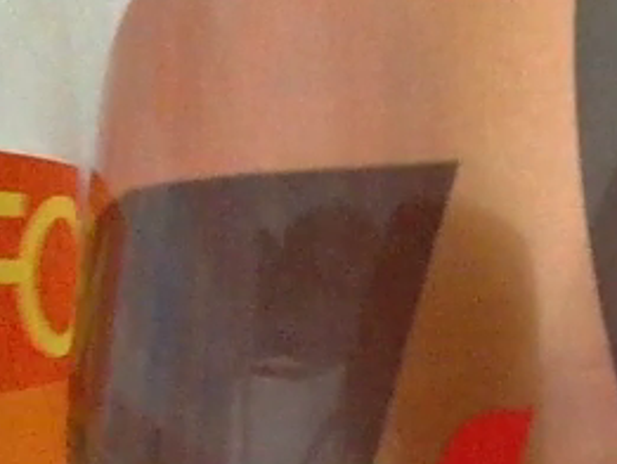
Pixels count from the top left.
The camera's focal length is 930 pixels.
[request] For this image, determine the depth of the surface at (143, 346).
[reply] Somewhere near 0.06 m.
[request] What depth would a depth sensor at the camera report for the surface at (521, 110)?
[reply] About 0.06 m.
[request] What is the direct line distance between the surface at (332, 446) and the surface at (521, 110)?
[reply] It's about 0.02 m.
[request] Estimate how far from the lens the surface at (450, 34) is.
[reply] Looks like 0.06 m.
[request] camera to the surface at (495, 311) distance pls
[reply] Roughly 0.05 m from the viewpoint.
